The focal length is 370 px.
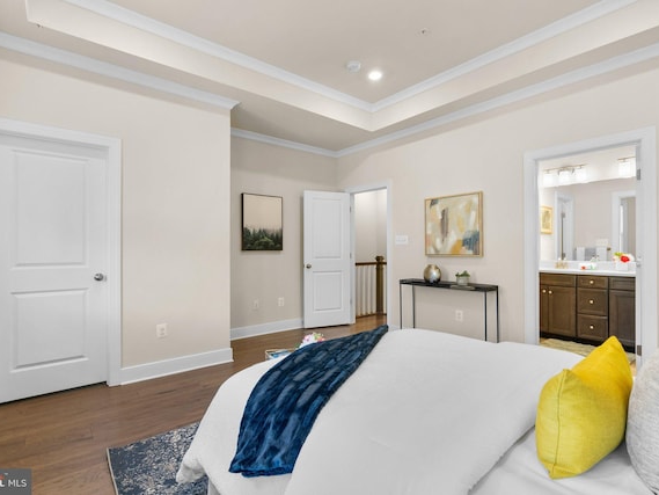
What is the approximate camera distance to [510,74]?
3.39 meters

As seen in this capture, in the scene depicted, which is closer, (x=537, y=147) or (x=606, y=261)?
(x=537, y=147)

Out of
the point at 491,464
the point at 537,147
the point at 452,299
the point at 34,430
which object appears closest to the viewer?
the point at 491,464

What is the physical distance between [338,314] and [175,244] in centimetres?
274

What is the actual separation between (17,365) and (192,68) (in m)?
2.72

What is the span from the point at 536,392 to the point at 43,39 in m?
3.68

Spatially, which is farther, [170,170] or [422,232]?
[422,232]

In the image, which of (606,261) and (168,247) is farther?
(606,261)

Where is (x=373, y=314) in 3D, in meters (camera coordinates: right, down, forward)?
(0.73, 1.13, 6.31)

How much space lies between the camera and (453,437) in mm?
1015

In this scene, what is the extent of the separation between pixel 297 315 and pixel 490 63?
12.3 ft

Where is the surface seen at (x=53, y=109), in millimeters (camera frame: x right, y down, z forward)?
(-2104, -1051, 2808)

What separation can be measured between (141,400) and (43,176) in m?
1.87

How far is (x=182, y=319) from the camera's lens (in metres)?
3.45

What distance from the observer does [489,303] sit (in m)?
3.95

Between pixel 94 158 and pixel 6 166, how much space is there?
0.57 m

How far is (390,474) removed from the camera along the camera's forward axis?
3.15ft

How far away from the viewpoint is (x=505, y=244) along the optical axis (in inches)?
150

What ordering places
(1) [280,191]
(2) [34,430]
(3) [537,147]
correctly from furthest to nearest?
(1) [280,191] > (3) [537,147] > (2) [34,430]

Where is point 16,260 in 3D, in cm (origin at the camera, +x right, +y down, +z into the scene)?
(-233, 9, 273)

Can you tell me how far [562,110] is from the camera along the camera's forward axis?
3372 millimetres

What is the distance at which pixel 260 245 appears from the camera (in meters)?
4.85

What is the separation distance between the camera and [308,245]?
5.17 m
